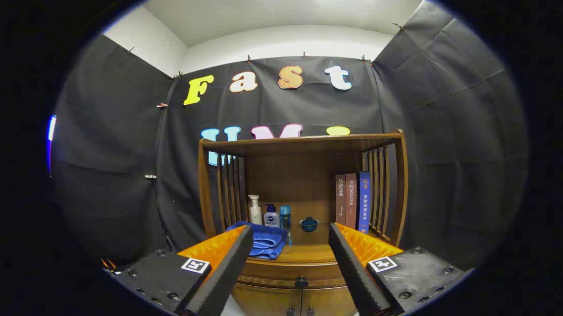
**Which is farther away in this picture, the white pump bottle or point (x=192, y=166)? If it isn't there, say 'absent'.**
point (x=192, y=166)

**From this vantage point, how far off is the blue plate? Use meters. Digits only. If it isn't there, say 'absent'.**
absent

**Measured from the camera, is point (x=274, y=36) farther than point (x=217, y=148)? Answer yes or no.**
yes

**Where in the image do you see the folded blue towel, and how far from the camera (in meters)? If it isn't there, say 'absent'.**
(x=266, y=240), 0.424 metres

